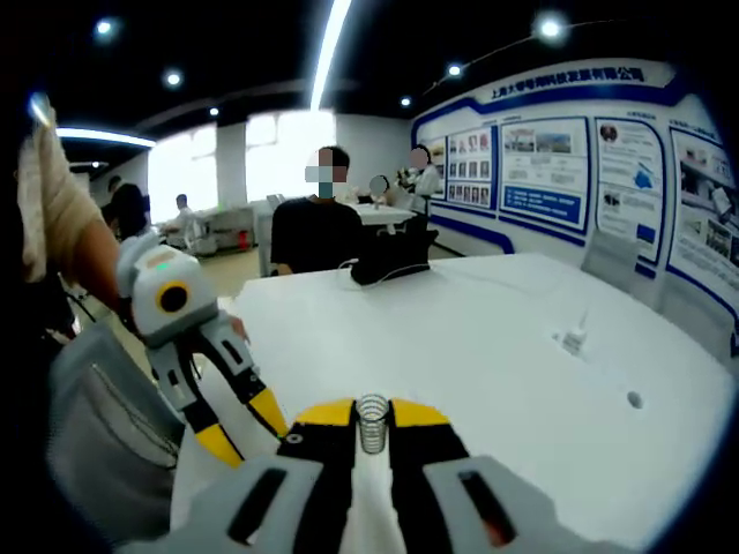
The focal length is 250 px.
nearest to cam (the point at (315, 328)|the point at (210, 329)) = point at (210, 329)
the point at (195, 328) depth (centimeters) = 16
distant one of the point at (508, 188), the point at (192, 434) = point at (508, 188)
